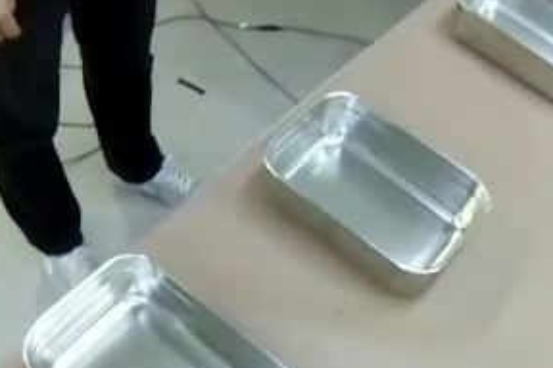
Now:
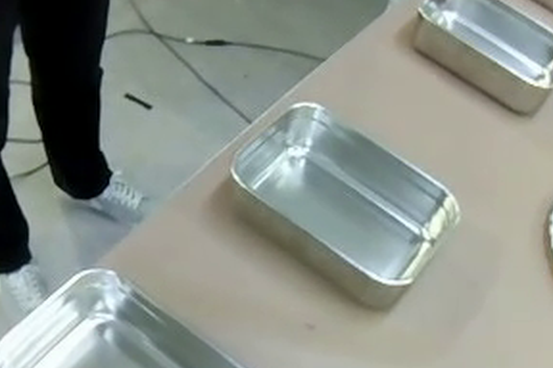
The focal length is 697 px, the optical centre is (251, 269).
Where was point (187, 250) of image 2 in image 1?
[221, 236]
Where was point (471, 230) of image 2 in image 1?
[502, 220]
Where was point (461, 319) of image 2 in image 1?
[490, 308]
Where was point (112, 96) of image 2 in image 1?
[164, 81]
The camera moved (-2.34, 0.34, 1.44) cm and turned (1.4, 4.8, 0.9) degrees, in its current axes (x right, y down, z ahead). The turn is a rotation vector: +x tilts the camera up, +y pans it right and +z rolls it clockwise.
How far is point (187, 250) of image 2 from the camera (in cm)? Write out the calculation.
Match in image 1: (221, 236)
Lens distortion: small
Corrected for the turn = (221, 236) rotated by (-1.4, -4.8, -0.9) degrees = (162, 254)
Shift in x = 162 - 187 = -25 px
Pixels from centre = 162 - 251 = -89 px
Depth = (focal length * move right - pixels from centre * move ahead) / shift = (697 * (-2.34) - (-89) * 1.44) / (-25) = (-1630.98 - (-128.16)) / (-25) = -1502.82 / (-25) = 60.1 cm
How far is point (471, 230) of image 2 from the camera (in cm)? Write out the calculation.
Match in image 1: (502, 220)
Lens distortion: too large to triangulate
Depth: about 65.2 cm
